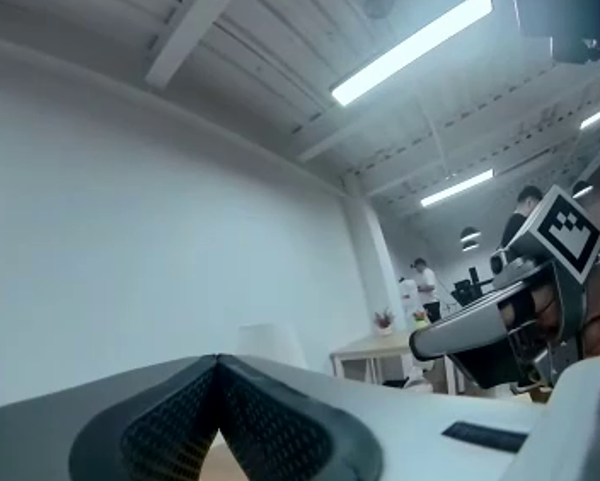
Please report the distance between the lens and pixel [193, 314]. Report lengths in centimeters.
110.7
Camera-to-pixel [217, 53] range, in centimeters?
126.8
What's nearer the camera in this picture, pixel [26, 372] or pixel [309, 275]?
pixel [26, 372]
